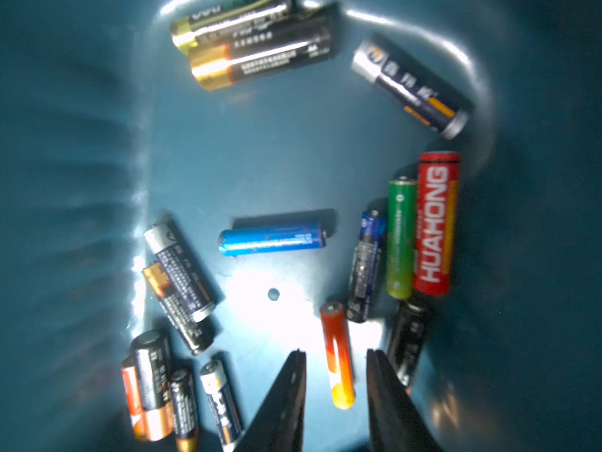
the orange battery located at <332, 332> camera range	10.3 cm
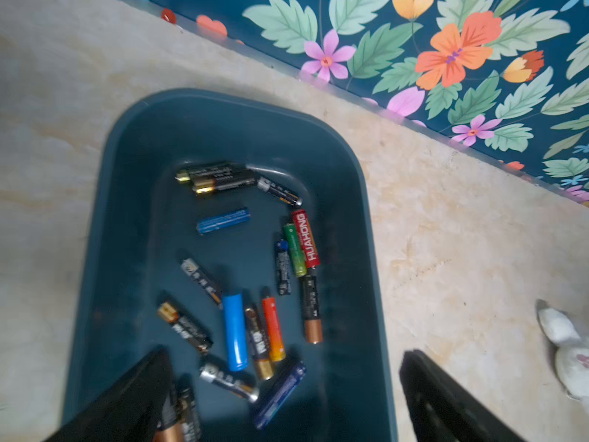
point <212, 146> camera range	20.1 cm
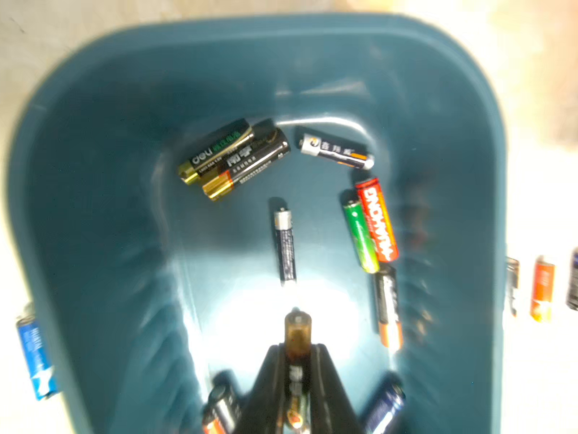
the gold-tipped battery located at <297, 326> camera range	8.2 cm
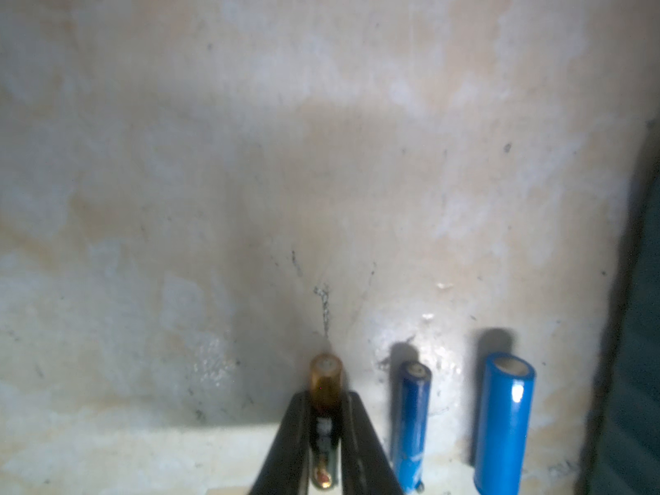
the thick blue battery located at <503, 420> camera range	8.7 cm
